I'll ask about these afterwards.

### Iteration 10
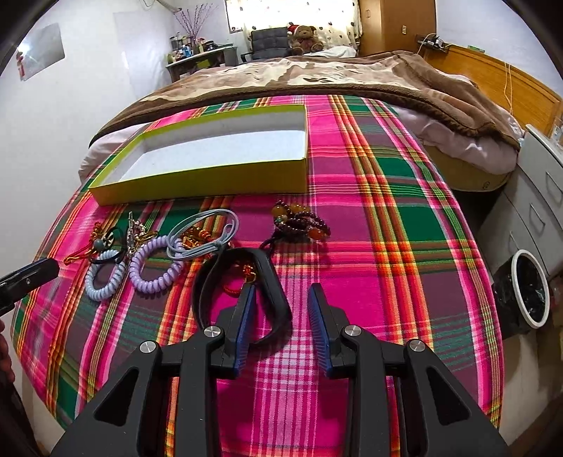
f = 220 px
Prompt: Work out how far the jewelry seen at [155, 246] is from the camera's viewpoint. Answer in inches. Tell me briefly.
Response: Roughly 6 in.

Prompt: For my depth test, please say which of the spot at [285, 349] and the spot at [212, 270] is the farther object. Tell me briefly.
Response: Probably the spot at [212, 270].

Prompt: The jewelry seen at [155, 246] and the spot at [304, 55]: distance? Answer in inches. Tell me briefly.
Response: Around 98 in, point to point.


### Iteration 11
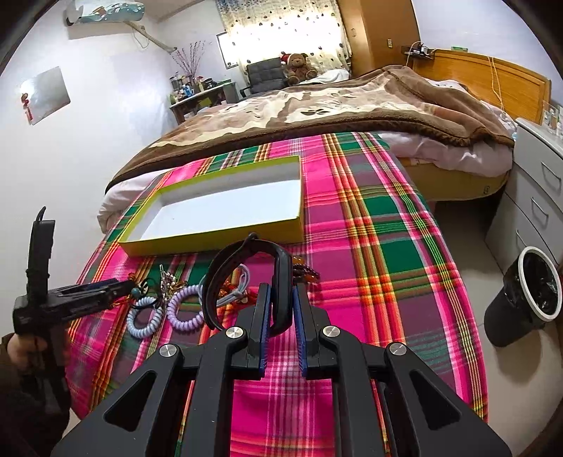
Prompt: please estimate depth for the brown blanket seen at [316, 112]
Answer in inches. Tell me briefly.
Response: 33 in or so.

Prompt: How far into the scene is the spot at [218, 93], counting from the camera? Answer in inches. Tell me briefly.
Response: Depth: 83 in.

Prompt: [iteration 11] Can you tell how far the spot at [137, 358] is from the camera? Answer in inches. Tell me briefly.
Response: 6 in, roughly.


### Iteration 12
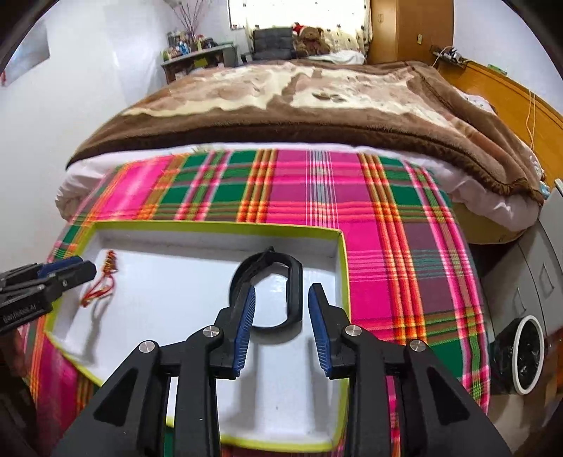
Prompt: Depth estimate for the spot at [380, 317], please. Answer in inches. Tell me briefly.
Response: 6 in, roughly.

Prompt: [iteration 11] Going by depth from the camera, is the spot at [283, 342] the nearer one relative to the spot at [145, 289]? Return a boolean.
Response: true

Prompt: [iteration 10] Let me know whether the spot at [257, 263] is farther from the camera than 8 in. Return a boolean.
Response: false


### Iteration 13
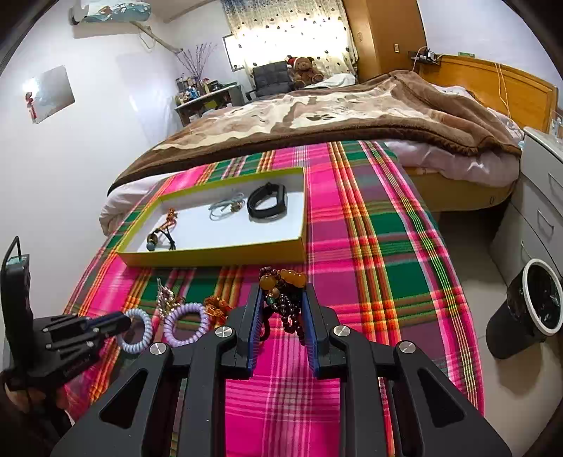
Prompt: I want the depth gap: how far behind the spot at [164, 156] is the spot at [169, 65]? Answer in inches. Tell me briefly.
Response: Close to 40 in.

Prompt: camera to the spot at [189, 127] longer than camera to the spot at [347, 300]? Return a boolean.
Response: true

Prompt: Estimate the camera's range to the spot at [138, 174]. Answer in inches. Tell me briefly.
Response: Approximately 27 in.

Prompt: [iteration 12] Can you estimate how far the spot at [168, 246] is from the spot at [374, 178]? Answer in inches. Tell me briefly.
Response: roughly 10 in

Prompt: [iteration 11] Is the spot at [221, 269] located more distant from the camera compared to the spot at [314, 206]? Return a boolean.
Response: false

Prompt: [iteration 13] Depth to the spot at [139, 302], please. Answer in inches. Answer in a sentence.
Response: The camera is 9 in from the spot at [139, 302].

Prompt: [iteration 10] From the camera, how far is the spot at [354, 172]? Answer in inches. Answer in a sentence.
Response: The camera is 8 in from the spot at [354, 172].

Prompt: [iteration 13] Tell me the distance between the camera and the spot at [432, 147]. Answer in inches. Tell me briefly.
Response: Approximately 18 in.

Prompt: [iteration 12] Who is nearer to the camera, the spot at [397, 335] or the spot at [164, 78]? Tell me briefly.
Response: Going with the spot at [397, 335].

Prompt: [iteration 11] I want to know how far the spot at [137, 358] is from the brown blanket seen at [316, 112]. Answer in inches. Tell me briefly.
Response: Somewhere around 40 in.

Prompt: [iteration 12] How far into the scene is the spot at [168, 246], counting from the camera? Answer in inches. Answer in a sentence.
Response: The depth is 8 in.

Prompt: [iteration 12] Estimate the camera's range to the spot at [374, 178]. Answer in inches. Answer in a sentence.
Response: Its depth is about 9 in.

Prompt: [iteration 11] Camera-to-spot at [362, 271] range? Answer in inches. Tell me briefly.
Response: Around 7 in.

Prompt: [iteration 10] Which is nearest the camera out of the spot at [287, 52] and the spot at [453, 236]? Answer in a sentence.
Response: The spot at [453, 236] sits closer.

